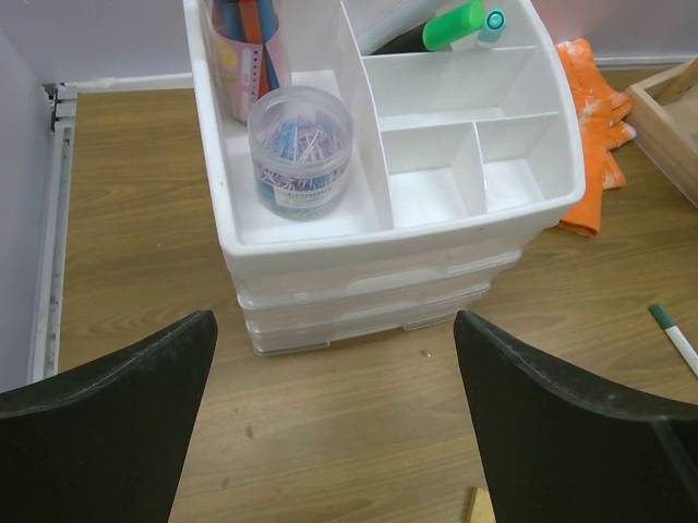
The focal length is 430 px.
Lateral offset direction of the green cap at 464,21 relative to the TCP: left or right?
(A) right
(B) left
A
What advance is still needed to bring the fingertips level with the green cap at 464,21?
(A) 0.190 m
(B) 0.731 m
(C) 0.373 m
A
